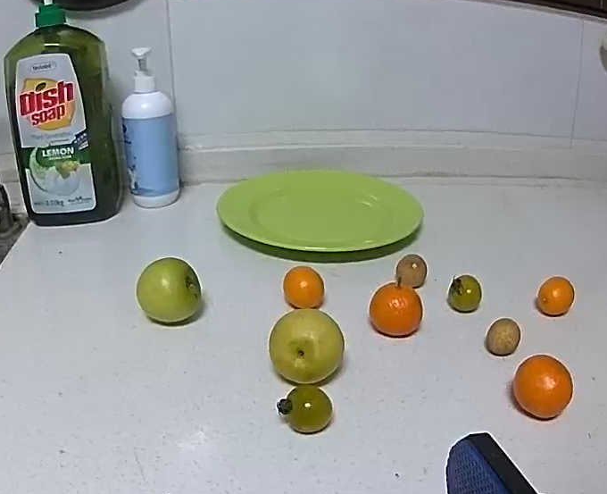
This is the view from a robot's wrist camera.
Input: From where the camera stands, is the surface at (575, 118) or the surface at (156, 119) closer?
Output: The surface at (156, 119)
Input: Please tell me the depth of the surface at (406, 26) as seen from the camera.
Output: 26.5 inches
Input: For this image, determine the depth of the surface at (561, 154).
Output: 30.4 inches
